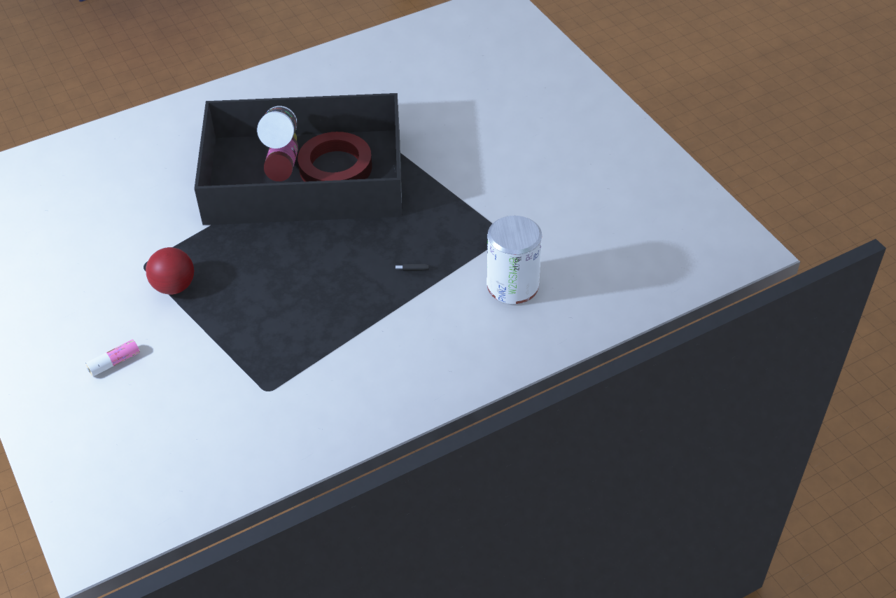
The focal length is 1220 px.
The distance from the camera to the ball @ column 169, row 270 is 1.69 m.
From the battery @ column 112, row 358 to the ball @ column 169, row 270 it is 0.14 m.
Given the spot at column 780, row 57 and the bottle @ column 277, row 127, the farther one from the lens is the spot at column 780, row 57.
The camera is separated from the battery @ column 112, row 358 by 1.64 m.
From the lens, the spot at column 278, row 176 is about 1.82 m away.
